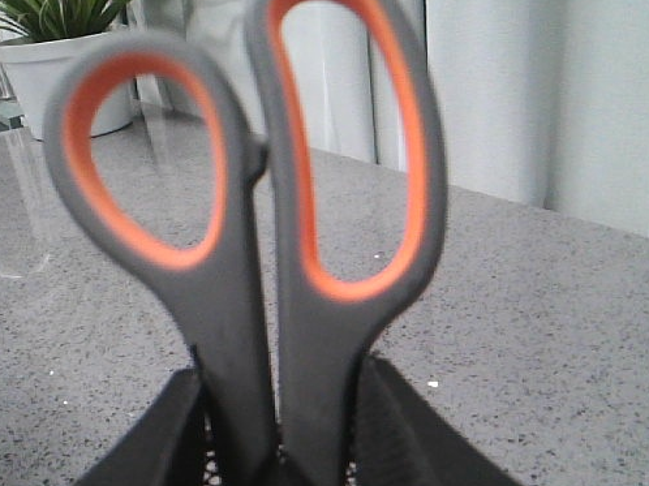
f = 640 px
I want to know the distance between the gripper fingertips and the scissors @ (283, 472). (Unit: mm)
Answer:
13
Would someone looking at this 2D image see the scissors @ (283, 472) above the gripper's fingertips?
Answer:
no
